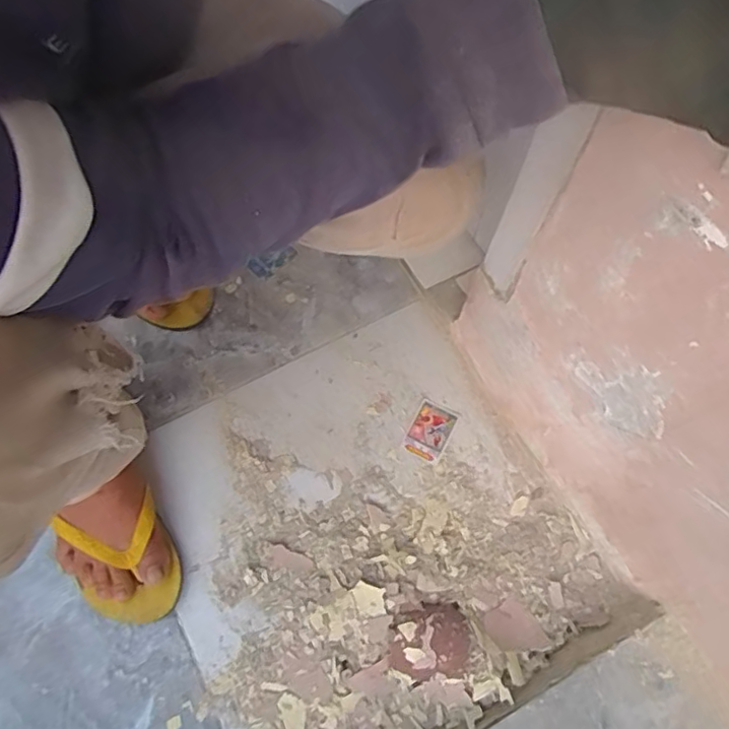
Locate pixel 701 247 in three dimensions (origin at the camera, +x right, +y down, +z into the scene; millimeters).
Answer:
(182, -63, 320)

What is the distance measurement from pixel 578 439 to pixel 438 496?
0.163 meters

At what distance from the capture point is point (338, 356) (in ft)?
2.234

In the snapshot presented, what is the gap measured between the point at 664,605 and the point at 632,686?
7.9cm

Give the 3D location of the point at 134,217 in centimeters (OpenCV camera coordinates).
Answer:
(-11.2, -7.1, 28.3)

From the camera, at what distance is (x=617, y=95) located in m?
0.269

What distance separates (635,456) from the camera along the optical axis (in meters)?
0.478

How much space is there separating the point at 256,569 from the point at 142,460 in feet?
0.536

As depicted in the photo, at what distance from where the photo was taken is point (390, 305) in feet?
2.318

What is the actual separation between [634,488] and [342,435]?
11.69 inches

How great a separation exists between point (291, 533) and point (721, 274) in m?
0.455

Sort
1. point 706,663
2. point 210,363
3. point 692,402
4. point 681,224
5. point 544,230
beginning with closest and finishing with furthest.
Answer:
1. point 681,224
2. point 692,402
3. point 544,230
4. point 706,663
5. point 210,363

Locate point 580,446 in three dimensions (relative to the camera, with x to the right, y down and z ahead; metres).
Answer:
(0.200, 0.076, 0.546)

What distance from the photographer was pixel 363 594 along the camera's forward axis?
0.571 m

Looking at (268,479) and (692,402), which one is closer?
(692,402)

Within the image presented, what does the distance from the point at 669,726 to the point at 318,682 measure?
1.029 feet

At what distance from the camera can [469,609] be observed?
568 millimetres

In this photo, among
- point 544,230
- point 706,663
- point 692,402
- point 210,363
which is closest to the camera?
point 692,402

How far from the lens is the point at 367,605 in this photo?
567 millimetres

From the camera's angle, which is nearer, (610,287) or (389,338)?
(610,287)

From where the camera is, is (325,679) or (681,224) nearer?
(681,224)

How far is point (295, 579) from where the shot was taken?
591 mm

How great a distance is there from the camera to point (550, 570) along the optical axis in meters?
0.591
